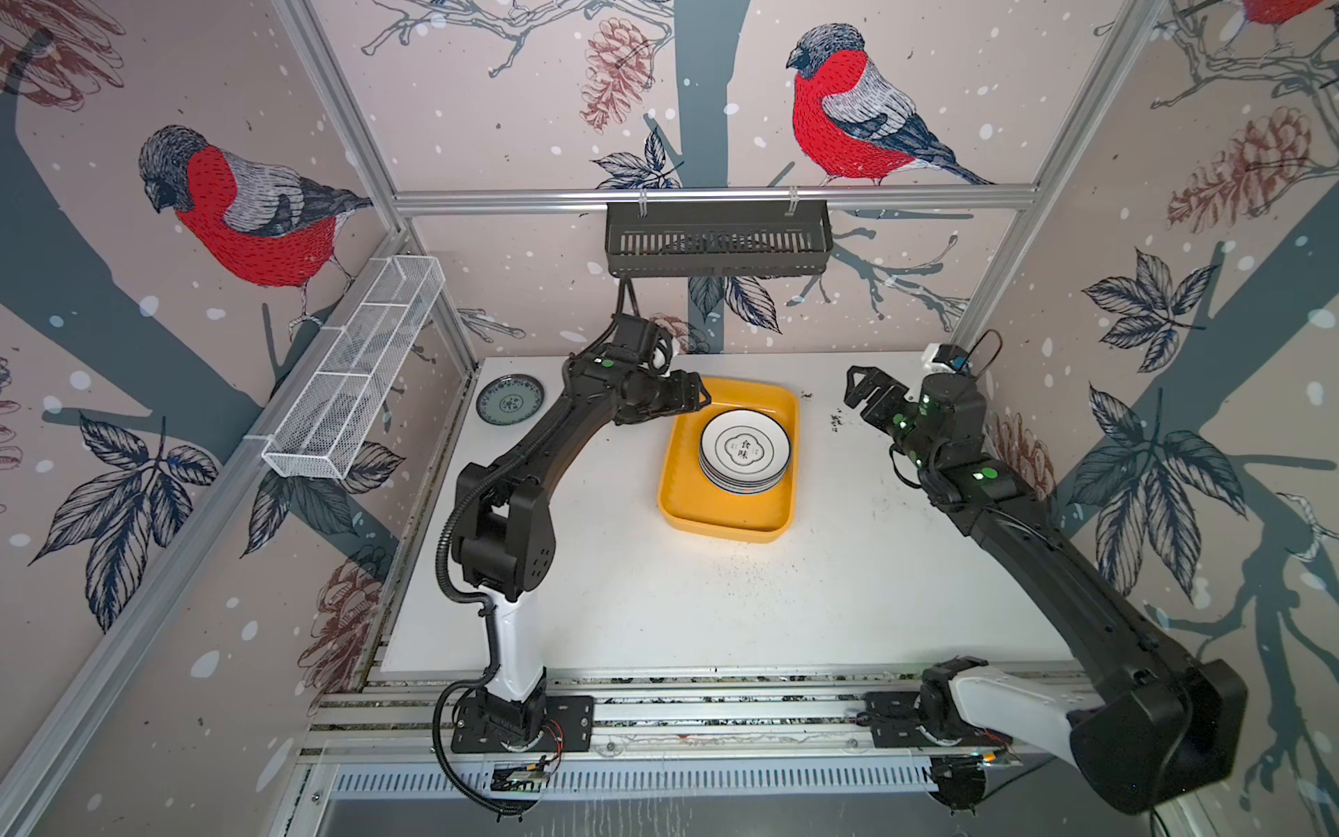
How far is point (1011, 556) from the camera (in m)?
0.579
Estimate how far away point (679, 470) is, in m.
1.017
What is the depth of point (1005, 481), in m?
0.547
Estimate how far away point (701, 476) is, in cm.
99.8
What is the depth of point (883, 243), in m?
1.047
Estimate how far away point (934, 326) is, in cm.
121.0
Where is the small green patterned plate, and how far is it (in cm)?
(511, 399), 115.1 cm
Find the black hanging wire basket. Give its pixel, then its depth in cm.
(645, 238), 95.2 cm
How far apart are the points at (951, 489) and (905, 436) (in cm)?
11.7
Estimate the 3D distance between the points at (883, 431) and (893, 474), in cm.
6.3
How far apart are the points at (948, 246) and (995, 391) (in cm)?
33.1
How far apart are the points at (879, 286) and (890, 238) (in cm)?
12.3
